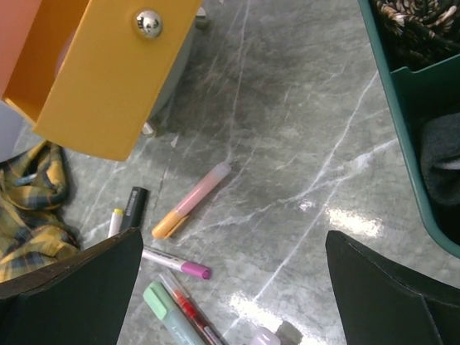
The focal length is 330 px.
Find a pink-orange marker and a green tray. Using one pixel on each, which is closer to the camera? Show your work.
Pink-orange marker: at (179, 215), depth ≈ 35.4 cm
Green tray: at (420, 95), depth ≈ 21.7 cm
Comparison: 21.7 < 35.4
Closer: green tray
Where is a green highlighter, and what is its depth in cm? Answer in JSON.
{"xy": [191, 344], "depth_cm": 31.6}
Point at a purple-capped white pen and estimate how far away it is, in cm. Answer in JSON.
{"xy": [164, 259], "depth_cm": 36.7}
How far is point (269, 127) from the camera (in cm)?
33.4
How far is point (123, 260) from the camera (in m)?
0.131
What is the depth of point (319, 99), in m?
0.308
